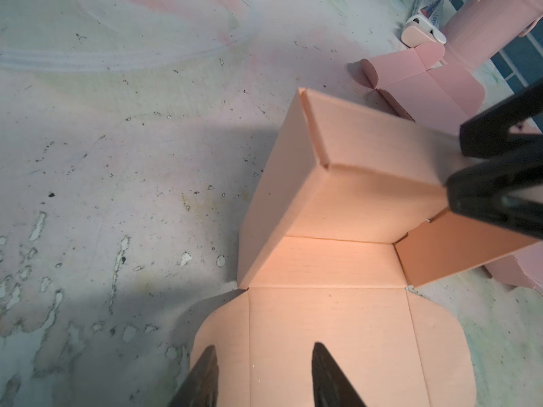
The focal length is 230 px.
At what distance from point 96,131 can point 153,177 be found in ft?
0.16

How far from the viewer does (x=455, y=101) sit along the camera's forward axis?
1.219 ft

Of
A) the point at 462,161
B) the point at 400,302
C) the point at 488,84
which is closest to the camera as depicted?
the point at 462,161

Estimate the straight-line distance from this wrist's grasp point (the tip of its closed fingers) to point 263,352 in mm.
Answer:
56

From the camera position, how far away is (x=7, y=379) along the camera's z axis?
0.10 m

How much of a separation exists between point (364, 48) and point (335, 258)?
0.31 meters

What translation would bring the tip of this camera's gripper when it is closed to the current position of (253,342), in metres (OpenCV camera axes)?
(-0.007, 0.024, 0.048)

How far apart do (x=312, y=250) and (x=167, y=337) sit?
0.367ft

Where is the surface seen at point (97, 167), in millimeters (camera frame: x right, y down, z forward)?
(-118, -23, 152)

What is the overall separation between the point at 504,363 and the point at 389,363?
14.1 centimetres

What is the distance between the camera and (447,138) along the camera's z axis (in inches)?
4.46

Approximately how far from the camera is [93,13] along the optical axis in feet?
0.67

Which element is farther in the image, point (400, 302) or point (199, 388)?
point (400, 302)

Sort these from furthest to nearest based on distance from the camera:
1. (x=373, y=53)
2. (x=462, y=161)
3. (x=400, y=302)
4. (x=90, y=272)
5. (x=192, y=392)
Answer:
(x=373, y=53) → (x=400, y=302) → (x=90, y=272) → (x=462, y=161) → (x=192, y=392)

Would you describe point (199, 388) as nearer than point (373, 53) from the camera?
Yes

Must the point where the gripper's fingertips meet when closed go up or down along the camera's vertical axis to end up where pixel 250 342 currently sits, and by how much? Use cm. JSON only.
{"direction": "down", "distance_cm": 2.3}

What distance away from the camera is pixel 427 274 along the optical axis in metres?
0.17

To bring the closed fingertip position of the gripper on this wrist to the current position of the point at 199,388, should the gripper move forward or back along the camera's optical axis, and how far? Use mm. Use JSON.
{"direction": "back", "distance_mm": 24}

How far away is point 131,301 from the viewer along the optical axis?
12.8cm

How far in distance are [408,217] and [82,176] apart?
220 mm

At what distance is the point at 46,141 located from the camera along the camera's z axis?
147 millimetres

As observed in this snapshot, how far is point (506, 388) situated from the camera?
0.20 m

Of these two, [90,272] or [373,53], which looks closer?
[90,272]

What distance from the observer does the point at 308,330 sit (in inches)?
5.99

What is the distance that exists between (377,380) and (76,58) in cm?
31.9

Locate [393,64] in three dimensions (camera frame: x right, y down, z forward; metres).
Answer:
(0.172, -0.181, 0.347)

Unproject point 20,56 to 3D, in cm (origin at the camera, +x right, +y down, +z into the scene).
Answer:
(-17.9, -9.8, 16.5)
